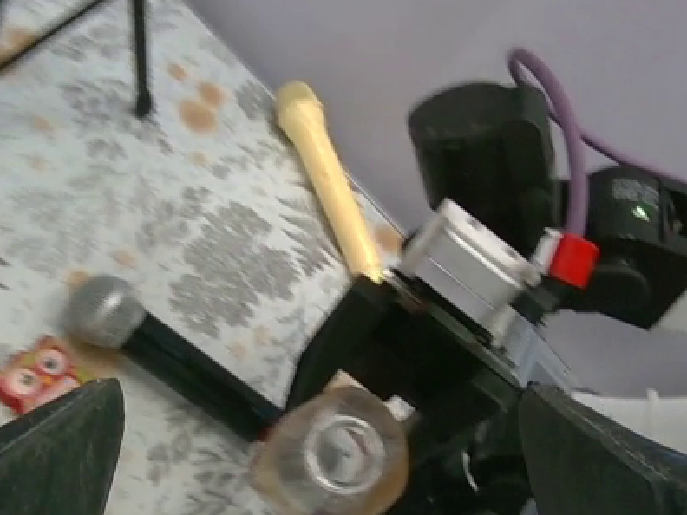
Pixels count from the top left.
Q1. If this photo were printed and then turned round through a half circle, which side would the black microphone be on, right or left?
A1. Right

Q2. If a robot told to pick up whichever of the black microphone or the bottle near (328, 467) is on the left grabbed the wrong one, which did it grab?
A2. The bottle

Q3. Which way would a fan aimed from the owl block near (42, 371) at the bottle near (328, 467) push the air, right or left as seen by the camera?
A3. Right

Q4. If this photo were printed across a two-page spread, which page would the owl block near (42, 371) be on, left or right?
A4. Left

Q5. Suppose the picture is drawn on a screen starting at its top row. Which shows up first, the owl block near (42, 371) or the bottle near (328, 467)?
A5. The owl block

